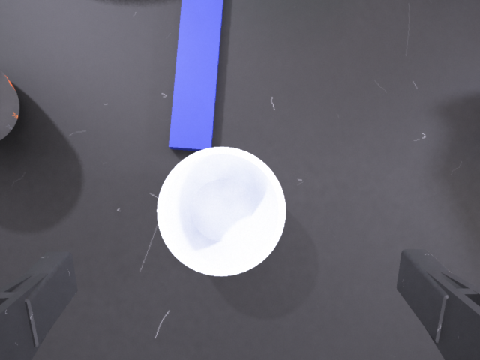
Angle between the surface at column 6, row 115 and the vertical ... 10 deg
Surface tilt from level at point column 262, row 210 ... 69 deg
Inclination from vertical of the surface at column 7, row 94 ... 9 deg
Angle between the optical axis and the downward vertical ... 5 deg
